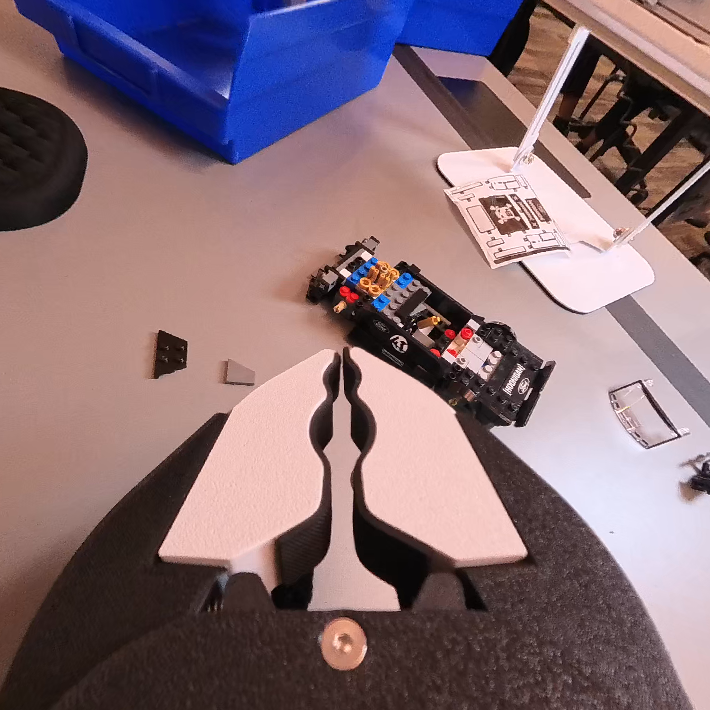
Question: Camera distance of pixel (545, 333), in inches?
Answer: 12.6 in

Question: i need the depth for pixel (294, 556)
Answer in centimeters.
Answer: 6.7 cm

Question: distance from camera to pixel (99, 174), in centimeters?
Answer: 27.5 cm

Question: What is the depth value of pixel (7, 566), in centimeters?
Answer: 14.5 cm

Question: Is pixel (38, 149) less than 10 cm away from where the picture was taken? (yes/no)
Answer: no

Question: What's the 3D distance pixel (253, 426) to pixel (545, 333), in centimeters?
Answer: 29.5 cm

